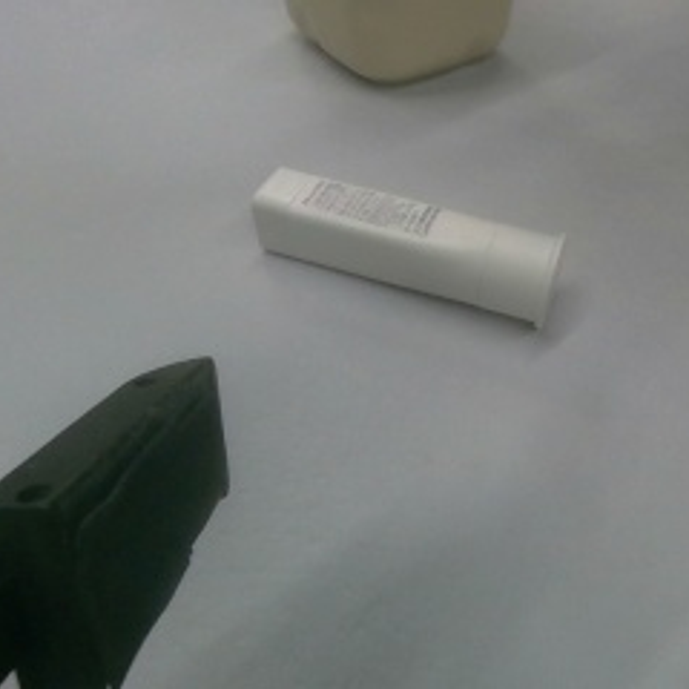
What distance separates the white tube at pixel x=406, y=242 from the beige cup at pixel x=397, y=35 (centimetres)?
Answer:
About 11.3 centimetres, straight-line.
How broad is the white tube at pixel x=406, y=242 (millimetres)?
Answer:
About 24 millimetres, judging by the image.
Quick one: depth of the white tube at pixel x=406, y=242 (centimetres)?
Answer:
Roughly 17.0 centimetres from the viewpoint.
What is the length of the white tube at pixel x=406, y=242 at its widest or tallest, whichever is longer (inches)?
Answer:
I'd guess 3.5 inches.
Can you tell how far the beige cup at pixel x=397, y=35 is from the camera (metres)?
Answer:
Looks like 0.238 metres.
